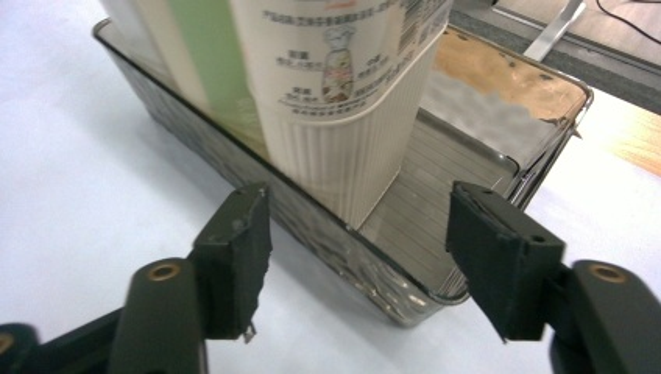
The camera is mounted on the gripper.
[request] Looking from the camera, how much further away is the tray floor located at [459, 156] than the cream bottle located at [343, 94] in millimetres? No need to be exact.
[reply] 147 mm
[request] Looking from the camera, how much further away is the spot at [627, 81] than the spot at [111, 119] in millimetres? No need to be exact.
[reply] 919 mm
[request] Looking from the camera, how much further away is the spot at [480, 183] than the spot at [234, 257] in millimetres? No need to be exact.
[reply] 169 mm
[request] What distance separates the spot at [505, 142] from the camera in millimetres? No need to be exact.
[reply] 243 mm
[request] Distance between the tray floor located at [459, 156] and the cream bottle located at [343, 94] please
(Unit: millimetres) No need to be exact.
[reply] 173 mm
